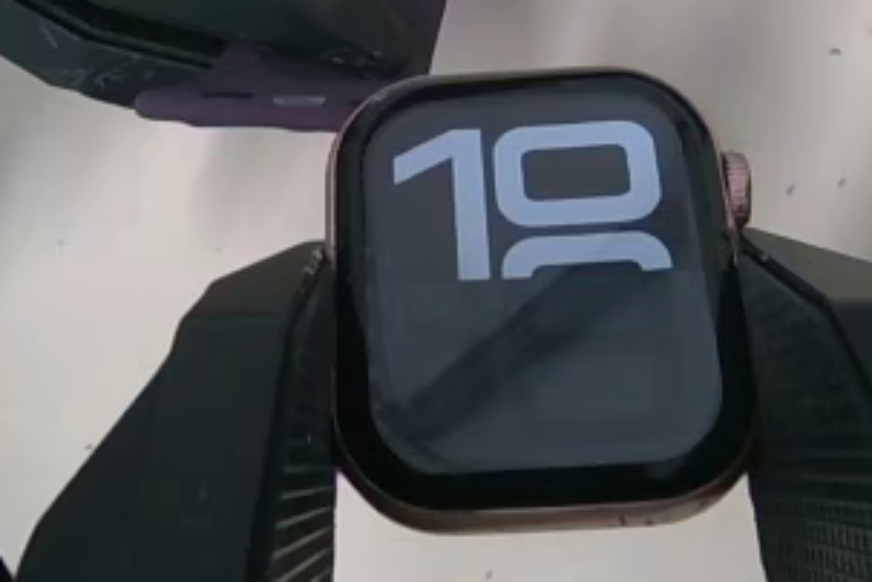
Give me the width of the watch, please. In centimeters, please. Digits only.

3.2

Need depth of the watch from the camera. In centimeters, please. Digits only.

9.0

